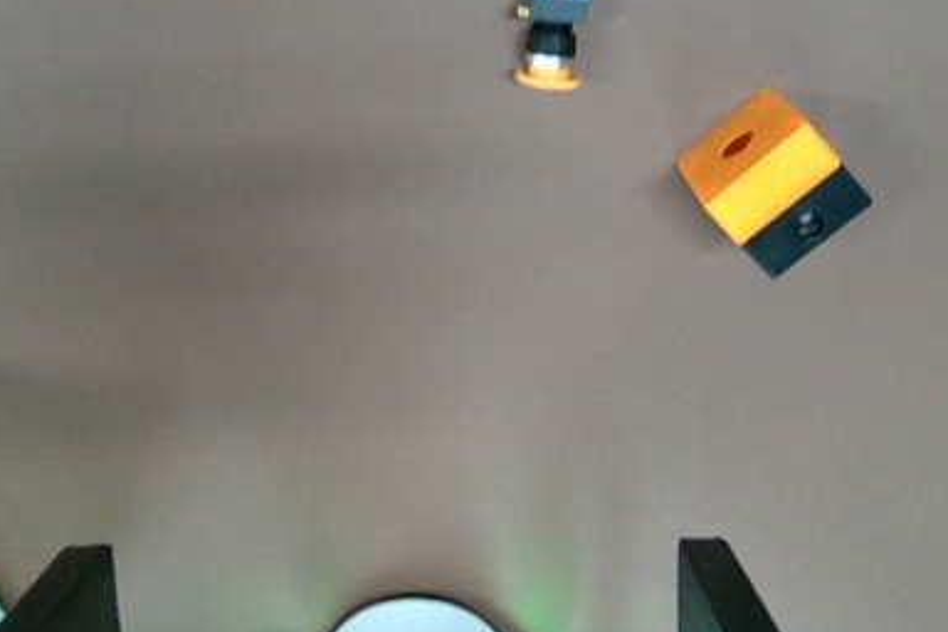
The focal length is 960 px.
Q1. left/right + up/down from the gripper's centerline to the button seen at <773, 181>
a: 0.19 metres right, then 0.03 metres down b: 0.19 metres right, then 0.03 metres up c: 0.19 metres left, then 0.03 metres down d: 0.19 metres left, then 0.03 metres up
A1. b: 0.19 metres right, then 0.03 metres up

Q2. Along the approach axis, how far is the button seen at <773, 181> ahead of the jaws?
a: 0.74 metres b: 0.18 metres c: 0.09 metres d: 0.36 metres
A2. d: 0.36 metres

